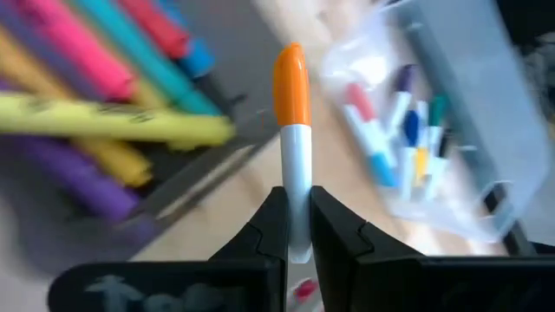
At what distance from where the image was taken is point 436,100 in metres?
0.301

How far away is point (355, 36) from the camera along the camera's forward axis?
27.4cm

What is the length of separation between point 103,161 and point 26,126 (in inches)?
1.54

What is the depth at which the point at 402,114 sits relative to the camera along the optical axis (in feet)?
0.929

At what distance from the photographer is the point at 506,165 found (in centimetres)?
30.4

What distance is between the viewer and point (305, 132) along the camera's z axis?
109mm

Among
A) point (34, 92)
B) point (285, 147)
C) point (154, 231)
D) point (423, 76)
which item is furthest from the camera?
point (423, 76)

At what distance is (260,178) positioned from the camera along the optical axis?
0.219 meters

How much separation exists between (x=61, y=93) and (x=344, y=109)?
210 mm

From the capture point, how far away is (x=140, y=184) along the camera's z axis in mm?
180

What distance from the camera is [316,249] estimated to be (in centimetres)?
9.7

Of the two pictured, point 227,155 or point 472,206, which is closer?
point 227,155

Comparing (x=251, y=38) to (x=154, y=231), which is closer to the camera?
(x=154, y=231)

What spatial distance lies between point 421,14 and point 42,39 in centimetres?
32.0

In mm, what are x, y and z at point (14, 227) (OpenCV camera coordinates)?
(-144, 40, 155)

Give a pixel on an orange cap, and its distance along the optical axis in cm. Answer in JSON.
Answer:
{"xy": [291, 92], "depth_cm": 11.1}

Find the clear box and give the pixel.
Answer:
(463,103)

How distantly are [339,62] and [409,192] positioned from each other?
0.145 metres

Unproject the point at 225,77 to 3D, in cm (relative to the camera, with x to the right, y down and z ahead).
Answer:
(-3.7, -5.9, 21.2)
